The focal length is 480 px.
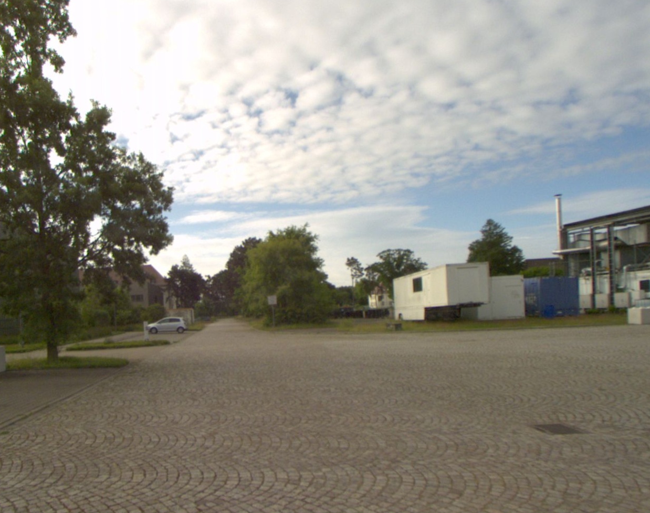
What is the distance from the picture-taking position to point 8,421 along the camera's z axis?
6.84 meters

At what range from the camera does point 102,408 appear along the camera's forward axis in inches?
323

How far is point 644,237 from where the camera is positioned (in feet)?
120

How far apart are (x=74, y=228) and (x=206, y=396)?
24.7ft

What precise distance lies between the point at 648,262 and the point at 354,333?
2044cm

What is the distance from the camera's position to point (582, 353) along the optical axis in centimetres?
1550

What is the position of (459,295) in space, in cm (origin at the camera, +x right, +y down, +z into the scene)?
(739, 246, 3038)

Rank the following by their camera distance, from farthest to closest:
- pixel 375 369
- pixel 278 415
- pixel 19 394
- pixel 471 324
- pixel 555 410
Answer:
pixel 471 324 > pixel 375 369 > pixel 19 394 > pixel 555 410 > pixel 278 415

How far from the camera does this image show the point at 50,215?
14.1 metres

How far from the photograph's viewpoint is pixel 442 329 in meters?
29.3

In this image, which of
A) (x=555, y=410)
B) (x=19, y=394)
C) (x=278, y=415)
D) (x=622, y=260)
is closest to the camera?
(x=278, y=415)

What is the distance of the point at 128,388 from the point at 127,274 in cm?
762

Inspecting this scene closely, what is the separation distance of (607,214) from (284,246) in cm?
2321

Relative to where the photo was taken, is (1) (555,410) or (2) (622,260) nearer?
(1) (555,410)

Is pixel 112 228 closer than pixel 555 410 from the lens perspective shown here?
No

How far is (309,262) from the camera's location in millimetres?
51438

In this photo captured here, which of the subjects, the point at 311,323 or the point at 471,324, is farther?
the point at 311,323

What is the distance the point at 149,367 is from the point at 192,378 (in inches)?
140

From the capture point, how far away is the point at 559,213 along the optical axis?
42852mm

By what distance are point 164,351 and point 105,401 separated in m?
12.5

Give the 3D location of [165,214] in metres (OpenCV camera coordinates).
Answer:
(-5.71, -1.49, 16.35)

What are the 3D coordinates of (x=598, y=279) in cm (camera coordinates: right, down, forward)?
(1865, 198, 3925)

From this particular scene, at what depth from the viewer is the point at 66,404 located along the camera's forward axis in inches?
334
